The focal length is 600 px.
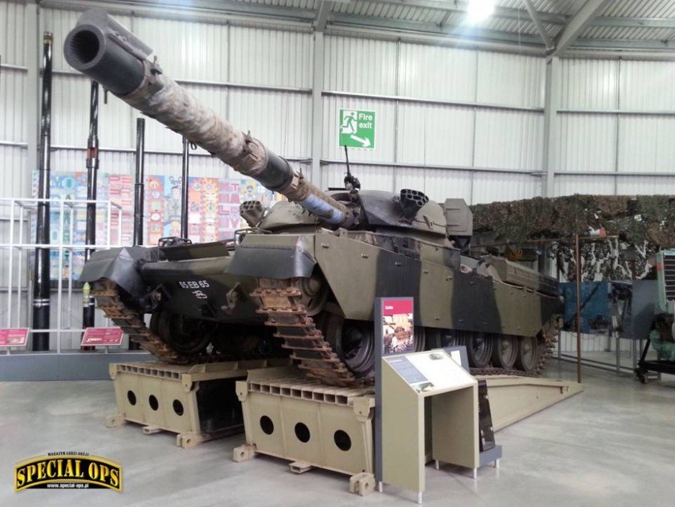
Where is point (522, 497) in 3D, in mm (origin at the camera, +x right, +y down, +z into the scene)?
(1595, 2111, 5156)

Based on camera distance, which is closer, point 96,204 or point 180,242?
point 180,242

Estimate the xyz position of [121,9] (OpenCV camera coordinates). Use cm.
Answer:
(-520, -586, 1435)

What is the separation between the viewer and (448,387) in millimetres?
5289

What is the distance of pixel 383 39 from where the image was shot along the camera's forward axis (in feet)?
52.1

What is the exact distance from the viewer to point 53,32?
14172mm

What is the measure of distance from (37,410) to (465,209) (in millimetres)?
6913

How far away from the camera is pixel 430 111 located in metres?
16.3

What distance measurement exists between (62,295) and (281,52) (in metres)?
8.00

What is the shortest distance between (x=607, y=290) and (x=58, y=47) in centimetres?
1396

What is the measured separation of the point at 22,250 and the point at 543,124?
45.5 feet

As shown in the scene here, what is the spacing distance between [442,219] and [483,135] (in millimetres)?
8993

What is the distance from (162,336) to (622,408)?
6.97 metres

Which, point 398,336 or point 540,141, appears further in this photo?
point 540,141

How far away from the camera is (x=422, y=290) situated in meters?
7.12

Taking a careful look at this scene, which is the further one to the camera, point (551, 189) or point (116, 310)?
point (551, 189)

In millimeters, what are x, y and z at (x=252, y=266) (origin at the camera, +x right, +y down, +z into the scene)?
(-789, 117, 5523)

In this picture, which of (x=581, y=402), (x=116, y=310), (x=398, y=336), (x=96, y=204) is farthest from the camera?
(x=96, y=204)

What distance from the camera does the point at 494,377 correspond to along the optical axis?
7.79 metres

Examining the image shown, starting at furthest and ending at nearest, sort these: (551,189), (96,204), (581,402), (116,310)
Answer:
(551,189), (96,204), (581,402), (116,310)

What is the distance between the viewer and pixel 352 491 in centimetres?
530

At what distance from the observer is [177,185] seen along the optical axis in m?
14.4

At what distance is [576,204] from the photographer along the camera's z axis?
1414cm
